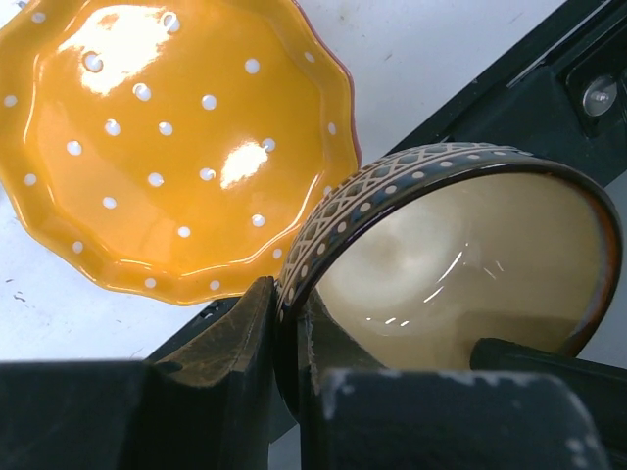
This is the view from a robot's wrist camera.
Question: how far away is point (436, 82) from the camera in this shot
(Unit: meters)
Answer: Point (436, 82) sits about 0.312 meters away.

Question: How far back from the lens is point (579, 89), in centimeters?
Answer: Approximately 33.6 centimeters.

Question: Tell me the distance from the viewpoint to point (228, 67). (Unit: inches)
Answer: That's 8.8 inches.

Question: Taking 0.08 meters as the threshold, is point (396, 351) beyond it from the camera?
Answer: Yes.

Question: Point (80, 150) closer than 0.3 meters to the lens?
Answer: Yes.

